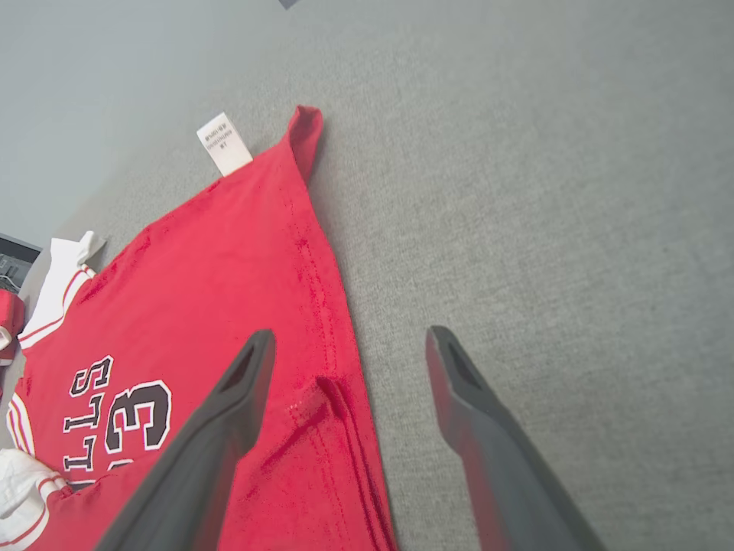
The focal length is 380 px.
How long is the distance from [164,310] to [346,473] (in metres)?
0.178

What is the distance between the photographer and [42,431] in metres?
0.308

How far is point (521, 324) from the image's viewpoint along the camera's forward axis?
0.439ft

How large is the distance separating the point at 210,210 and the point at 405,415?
0.196 m

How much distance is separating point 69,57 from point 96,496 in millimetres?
693

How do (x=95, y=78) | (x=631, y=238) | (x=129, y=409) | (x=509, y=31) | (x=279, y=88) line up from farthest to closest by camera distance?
(x=95, y=78) > (x=279, y=88) > (x=129, y=409) > (x=509, y=31) > (x=631, y=238)

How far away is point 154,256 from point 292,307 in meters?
0.169

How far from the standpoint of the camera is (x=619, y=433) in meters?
0.111

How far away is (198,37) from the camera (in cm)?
58.6

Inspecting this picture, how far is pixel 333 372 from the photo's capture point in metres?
0.171

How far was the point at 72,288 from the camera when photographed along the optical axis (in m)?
0.354

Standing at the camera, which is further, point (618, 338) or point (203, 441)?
point (618, 338)

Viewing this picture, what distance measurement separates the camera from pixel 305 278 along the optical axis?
0.193 m

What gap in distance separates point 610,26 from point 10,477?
499 mm

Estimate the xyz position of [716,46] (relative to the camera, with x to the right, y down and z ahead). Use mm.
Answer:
(124, -81, 133)

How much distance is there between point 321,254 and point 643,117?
14.2 cm

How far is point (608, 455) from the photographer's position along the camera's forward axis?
0.111 meters

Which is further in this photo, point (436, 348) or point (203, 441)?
point (436, 348)

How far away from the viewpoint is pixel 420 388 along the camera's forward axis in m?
0.147

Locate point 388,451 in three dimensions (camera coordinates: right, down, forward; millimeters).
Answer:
(8, 68, 147)

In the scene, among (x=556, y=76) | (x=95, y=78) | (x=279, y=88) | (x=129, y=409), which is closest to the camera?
(x=556, y=76)

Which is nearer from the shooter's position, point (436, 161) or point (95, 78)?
point (436, 161)

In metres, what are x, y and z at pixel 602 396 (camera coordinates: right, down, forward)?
(0.071, 0.036, 0.116)
